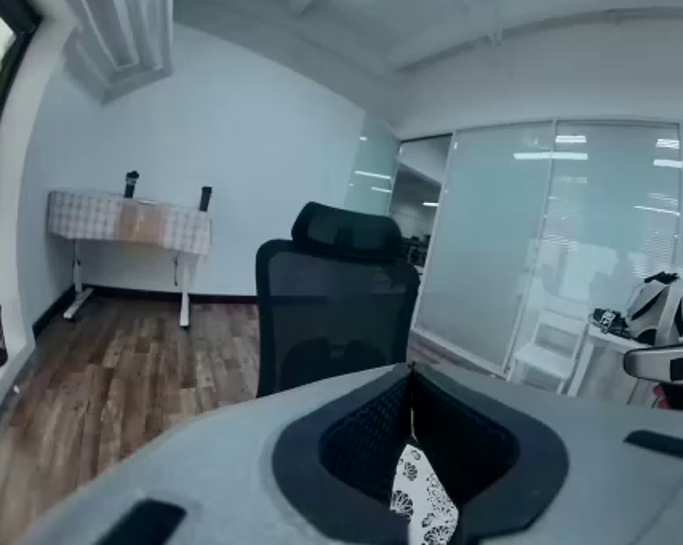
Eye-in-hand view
The point at (586, 146) is how far from the camera? 1.12 meters
Which one is more in the foreground, the point at (432, 107) or the point at (258, 251)? The point at (258, 251)
When you look at this picture and think about how far things are from the camera, which would you say is nearer, the point at (258, 171) or the point at (535, 229)? The point at (535, 229)
Give me the range from the camera to the point at (415, 218). 2.85 meters
If I'm looking through this camera, how far away is the point at (362, 159)? 2.72 meters
In the actual world, the point at (258, 251) is how far from the point at (258, 171)? 1.84 meters
